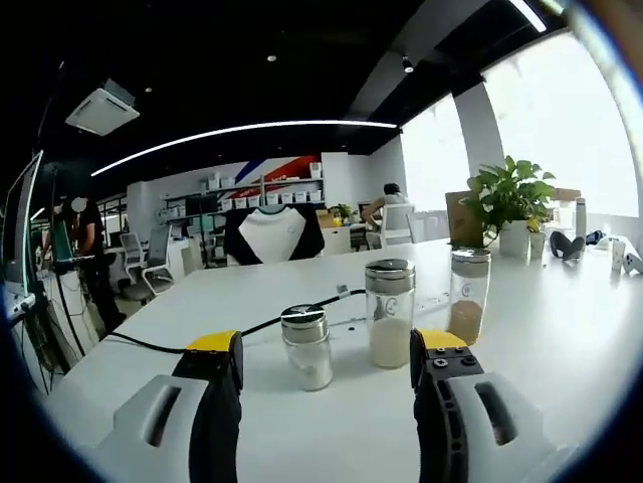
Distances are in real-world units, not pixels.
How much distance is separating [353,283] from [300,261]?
36.8 centimetres

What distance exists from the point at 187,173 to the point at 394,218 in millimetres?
4914

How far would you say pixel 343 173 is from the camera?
494.9cm

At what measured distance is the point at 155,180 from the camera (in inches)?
154.00

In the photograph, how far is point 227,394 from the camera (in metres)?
0.060

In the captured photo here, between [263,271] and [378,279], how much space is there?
59.1 centimetres

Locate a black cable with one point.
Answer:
(165, 349)

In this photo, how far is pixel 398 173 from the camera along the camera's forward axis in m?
4.122

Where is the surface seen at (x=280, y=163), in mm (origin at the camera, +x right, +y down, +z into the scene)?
(-1152, -1824, 4792)

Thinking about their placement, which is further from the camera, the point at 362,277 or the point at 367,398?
the point at 362,277

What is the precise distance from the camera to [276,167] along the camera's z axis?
4776mm

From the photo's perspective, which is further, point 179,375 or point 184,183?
point 184,183

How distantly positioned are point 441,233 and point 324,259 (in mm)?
1559

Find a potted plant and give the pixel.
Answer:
(510, 200)

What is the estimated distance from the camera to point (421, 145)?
3.232 m

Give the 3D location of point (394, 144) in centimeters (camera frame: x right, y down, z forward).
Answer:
(141.7, -203.5, 407.2)

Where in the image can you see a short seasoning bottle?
(306,347)

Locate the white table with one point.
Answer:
(564, 332)

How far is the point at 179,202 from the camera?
4.252 meters

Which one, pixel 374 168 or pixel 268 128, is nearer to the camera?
pixel 268 128

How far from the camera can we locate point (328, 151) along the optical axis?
4.967 metres
